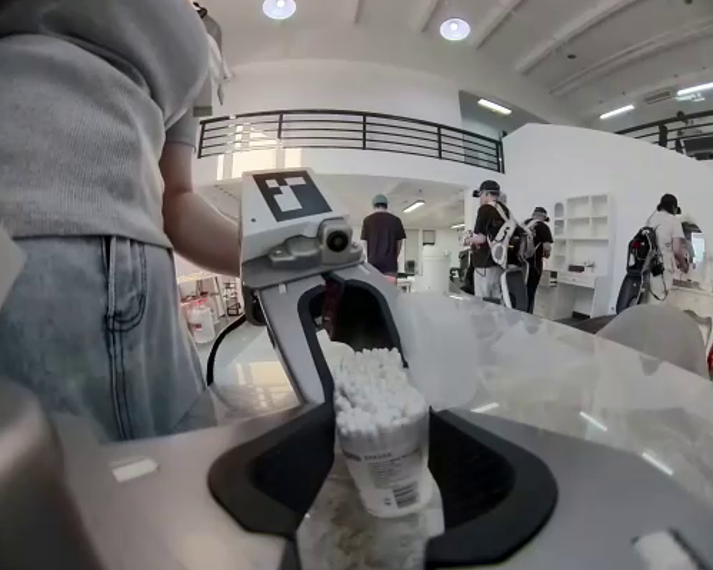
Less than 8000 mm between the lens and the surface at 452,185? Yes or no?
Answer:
Yes
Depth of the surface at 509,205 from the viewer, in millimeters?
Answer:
3605
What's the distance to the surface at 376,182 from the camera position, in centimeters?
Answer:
383.8
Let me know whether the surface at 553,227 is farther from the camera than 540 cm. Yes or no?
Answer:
No
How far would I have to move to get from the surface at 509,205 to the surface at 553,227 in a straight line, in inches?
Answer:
48.8
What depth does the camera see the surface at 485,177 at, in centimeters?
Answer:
365.1
